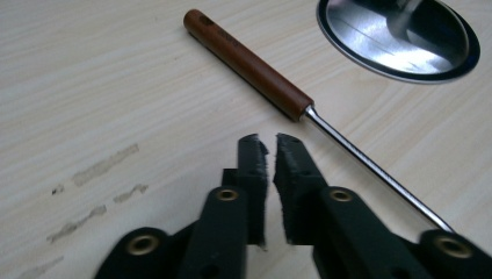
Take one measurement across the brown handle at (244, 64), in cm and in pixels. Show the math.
Real size ≈ 1.7 cm
Opposite edges: (238, 72), (253, 53)
Size in the image = √((253 - 238)² + (72 - 53)²) = 24 px
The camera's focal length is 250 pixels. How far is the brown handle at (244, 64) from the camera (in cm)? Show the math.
Distance = focal length × real size / size in the image = 250 × 1.7 / 24 = 17.7 cm
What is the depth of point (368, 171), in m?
0.16
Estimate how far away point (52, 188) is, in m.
0.14
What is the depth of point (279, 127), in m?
0.17
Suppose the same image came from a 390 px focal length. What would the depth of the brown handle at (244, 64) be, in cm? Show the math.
Distance = focal length × real size / size in the image = 390 × 1.7 / 24 = 27.6 cm
